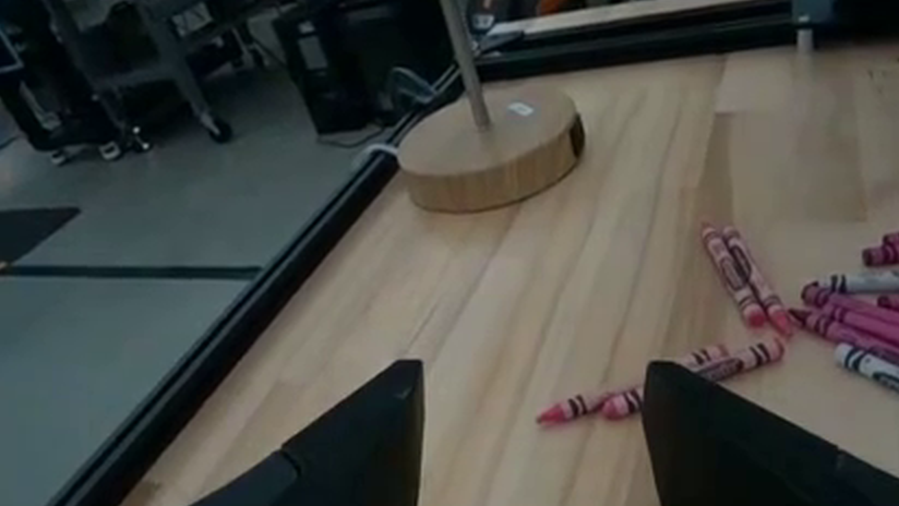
**What is the lateral distance, with direction, from the gripper tips to the thin crayon @ x=856, y=358?**
right by 0.149 metres

**Ignoring left-right and up-down, how far ahead of the fingers along the tool axis is the thin crayon @ x=856, y=358?**
0.169 metres

